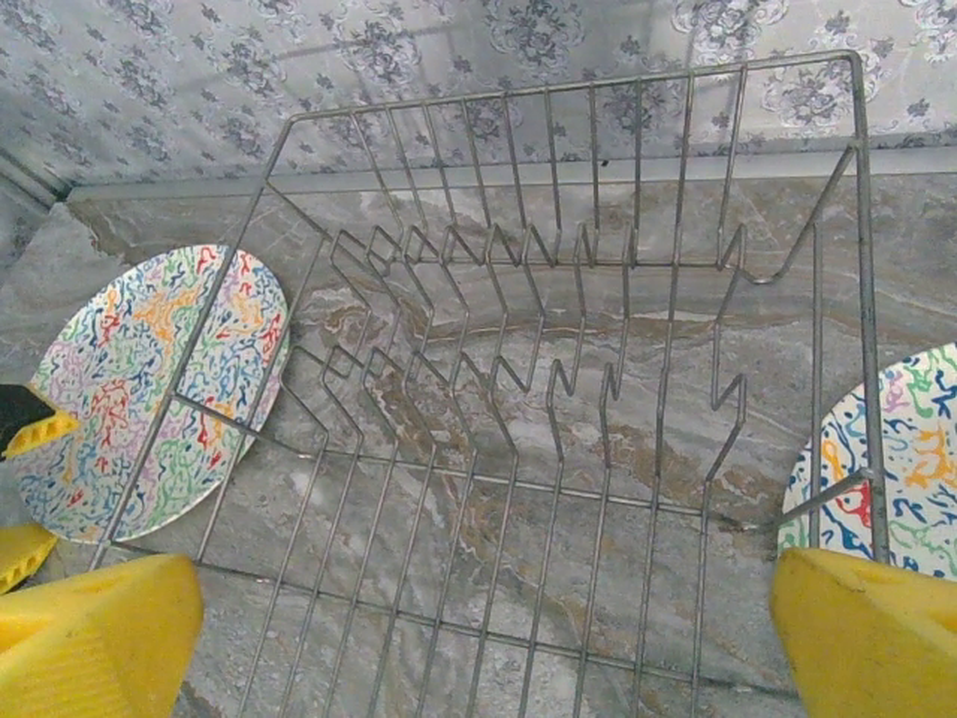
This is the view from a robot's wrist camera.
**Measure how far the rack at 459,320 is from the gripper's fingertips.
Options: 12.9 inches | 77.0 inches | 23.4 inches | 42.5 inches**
12.9 inches

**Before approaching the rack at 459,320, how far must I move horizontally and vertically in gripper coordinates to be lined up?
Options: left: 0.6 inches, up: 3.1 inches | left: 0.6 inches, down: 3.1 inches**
left: 0.6 inches, down: 3.1 inches

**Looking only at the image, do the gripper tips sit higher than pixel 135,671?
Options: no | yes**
yes

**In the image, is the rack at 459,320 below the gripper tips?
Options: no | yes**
no

